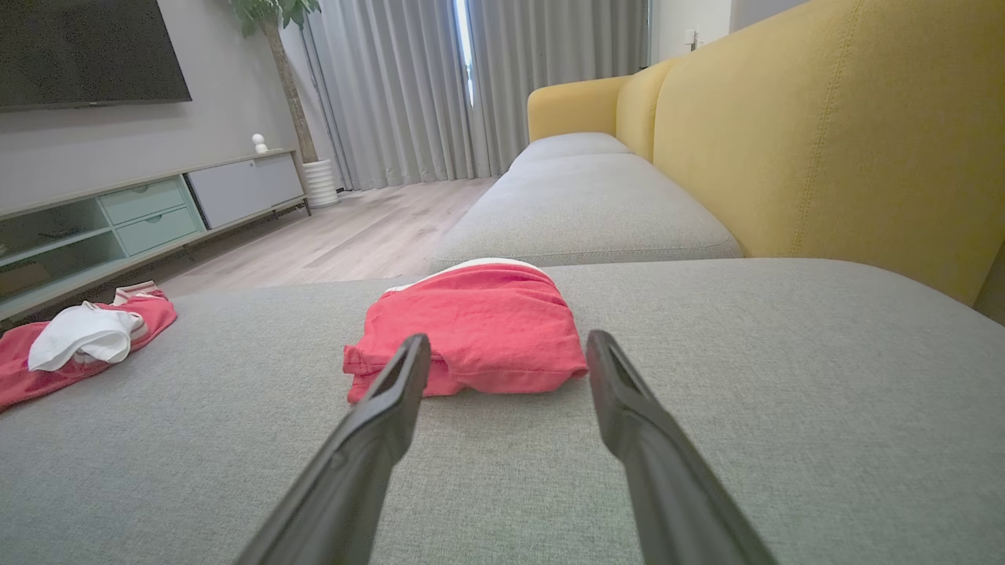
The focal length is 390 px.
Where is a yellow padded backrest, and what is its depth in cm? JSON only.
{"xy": [828, 140], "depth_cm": 49.1}
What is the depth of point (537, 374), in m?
0.245
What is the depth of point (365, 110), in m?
3.593
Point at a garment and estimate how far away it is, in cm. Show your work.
Pixel: (490, 311)
Edge pixels: (364, 333), (573, 322)
Size in the image = √((573 − 364)² + (333 − 322)²) = 209 px
Physical size ≈ 16.4 cm
Distance from the camera = focal length × physical size / size in the image = 390 × 16.4 / 209 = 30.6 cm
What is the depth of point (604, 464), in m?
0.216
